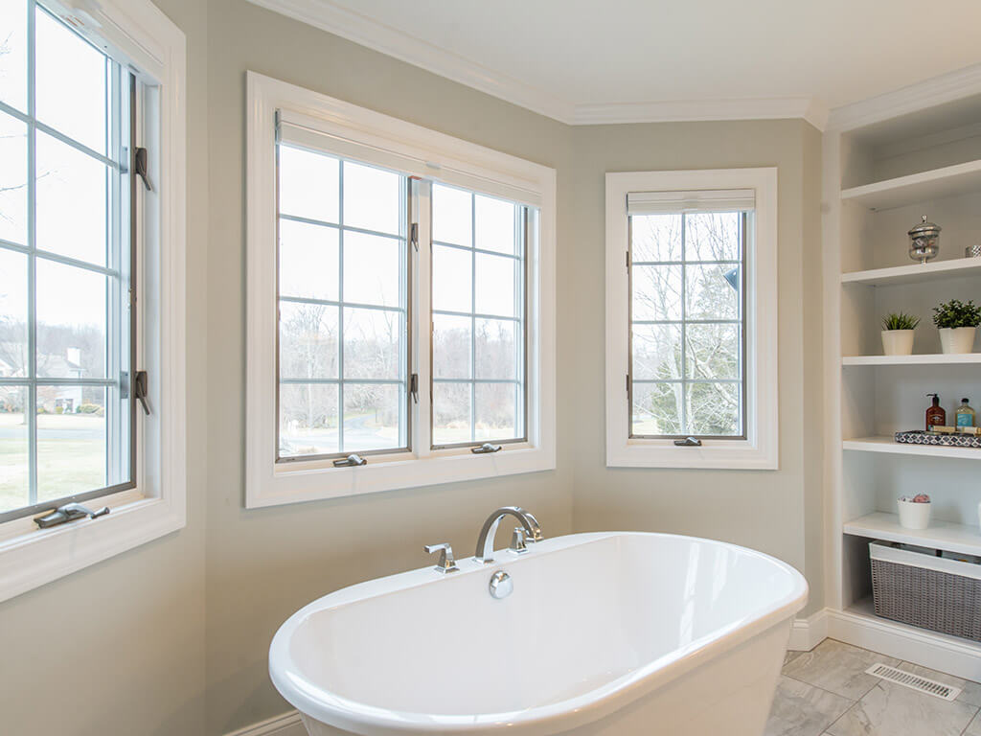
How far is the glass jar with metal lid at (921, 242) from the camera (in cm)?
275.4
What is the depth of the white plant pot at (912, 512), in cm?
277.1
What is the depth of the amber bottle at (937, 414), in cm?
284.8
